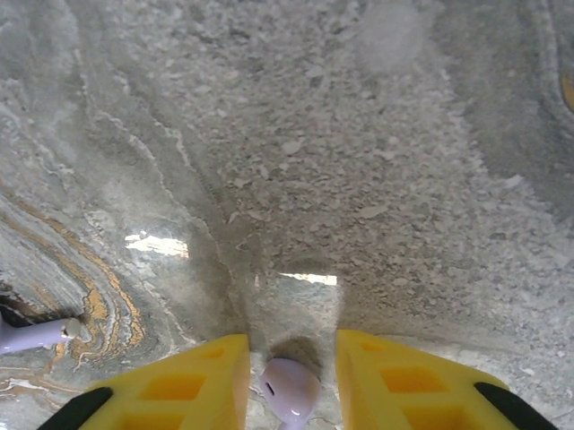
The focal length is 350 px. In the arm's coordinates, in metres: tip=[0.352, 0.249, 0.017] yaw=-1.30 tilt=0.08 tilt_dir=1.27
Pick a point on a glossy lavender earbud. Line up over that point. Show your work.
Glossy lavender earbud: pixel (290, 385)
Going straight down, the gripper lands at: (292, 342)
Error right in the picture ≈ 0.000 m
Error up in the picture ≈ -0.008 m
Picture right, in the arm's axes = (cos(yaw), sin(yaw)) = (cos(-1.30), sin(-1.30)) = (0.267, -0.964)
Picture up, in the arm's axes = (-sin(yaw), cos(yaw)) = (0.964, 0.267)
Move = error right × picture right + error up × picture up = 0.000 × (0.267, -0.964) + (-0.008) × (0.964, 0.267) = (-0.008, -0.002) m
New position = tip + move = (0.352, 0.249) + (-0.008, -0.002) = (0.344, 0.247) m
Distance to move = √((-0.008)² + (-0.002)²) = 0.008 m
Lined up to begin with (within 0.02 m)? 0.008 < 0.02, so yes
